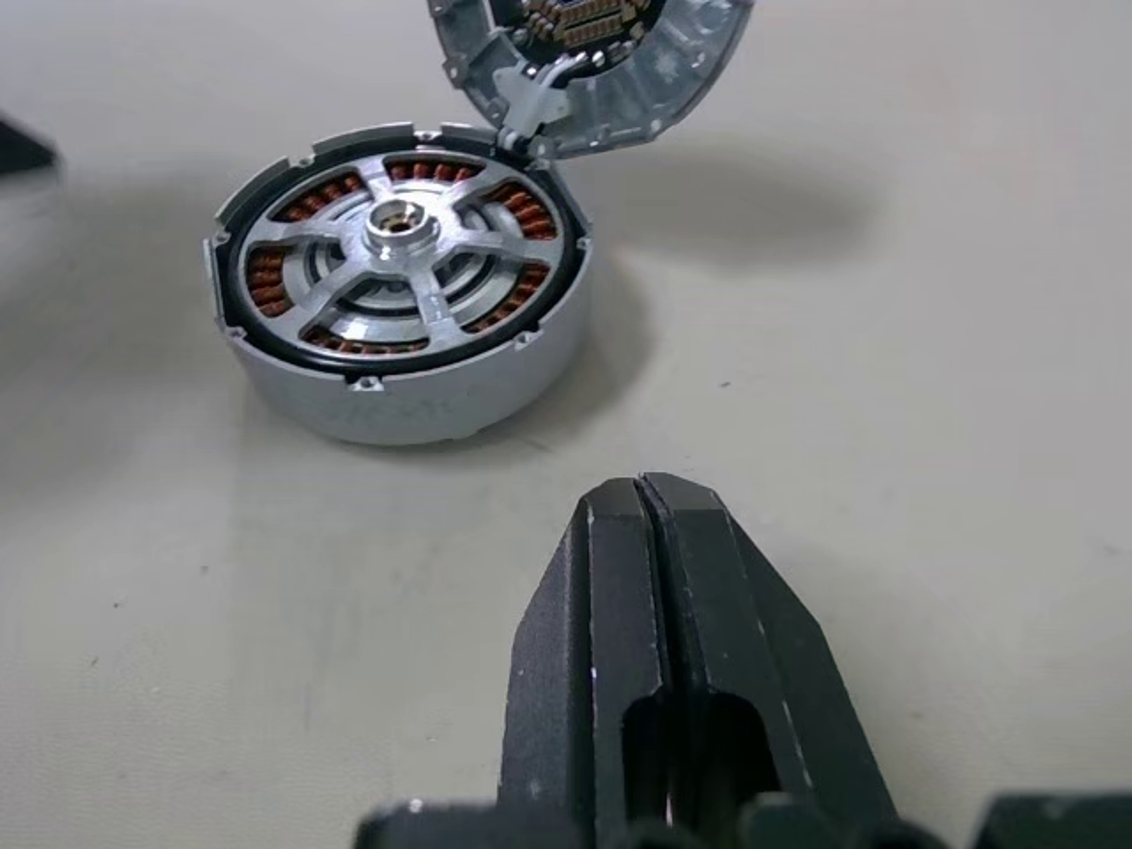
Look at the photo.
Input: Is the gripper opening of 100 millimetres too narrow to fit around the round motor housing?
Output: no
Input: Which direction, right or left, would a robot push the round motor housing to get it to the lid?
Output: right
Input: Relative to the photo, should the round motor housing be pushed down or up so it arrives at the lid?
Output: up
